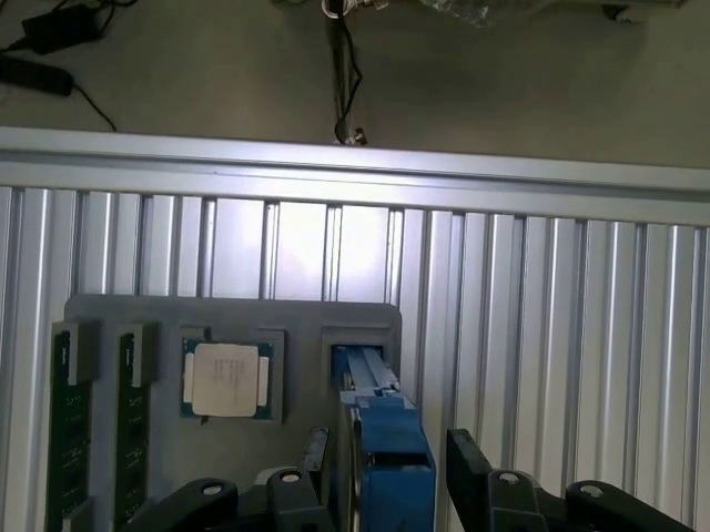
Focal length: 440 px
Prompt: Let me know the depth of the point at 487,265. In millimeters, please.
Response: Approximately 280 mm.

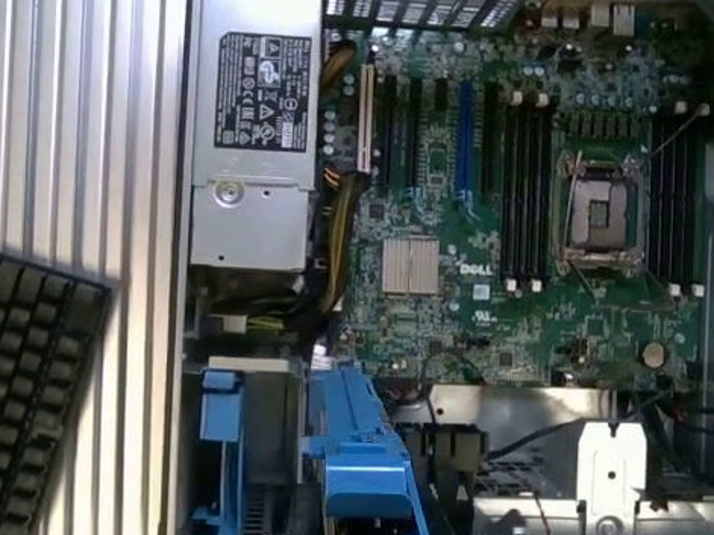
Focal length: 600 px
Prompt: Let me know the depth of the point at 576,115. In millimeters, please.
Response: Approximately 499 mm.

